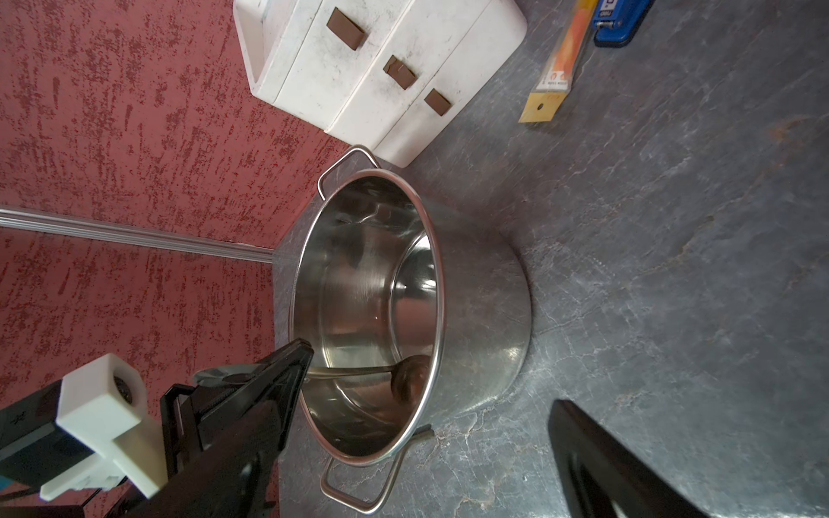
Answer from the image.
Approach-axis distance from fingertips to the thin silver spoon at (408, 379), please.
0.230 m.
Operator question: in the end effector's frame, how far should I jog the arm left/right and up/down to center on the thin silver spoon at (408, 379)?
Left: 0.005 m / down: 0.241 m.
